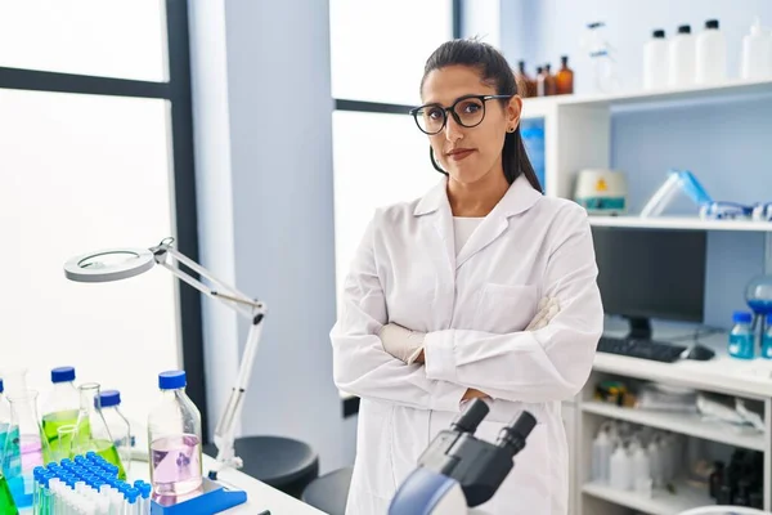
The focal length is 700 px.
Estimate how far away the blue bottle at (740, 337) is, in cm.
231.2
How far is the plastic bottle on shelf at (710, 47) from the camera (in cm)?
241.4
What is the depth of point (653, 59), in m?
2.564
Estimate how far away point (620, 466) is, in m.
2.475
